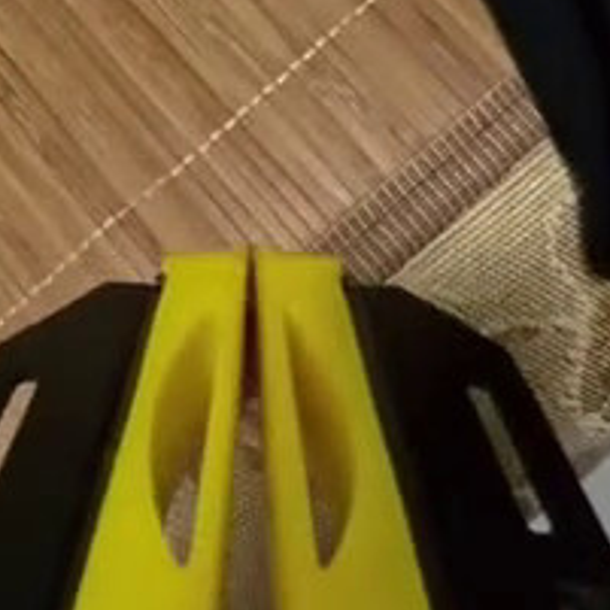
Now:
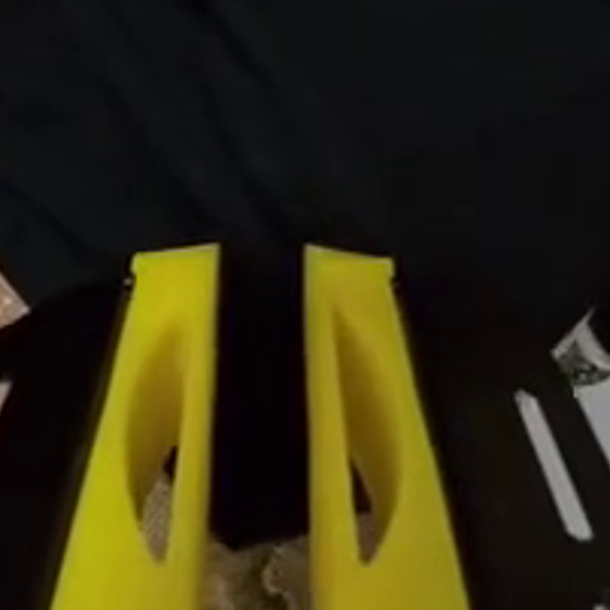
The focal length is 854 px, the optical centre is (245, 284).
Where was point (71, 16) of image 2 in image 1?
out of view
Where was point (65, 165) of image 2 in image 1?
out of view
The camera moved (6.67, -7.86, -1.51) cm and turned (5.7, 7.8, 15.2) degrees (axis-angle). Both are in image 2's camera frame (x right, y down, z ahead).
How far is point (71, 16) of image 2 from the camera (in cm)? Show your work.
Match in image 1: out of view, so can't triangulate
Estimated depth ≈ 23.3 cm
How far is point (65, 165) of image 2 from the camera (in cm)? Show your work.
Match in image 1: out of view, so can't triangulate
Estimated depth ≈ 22.4 cm
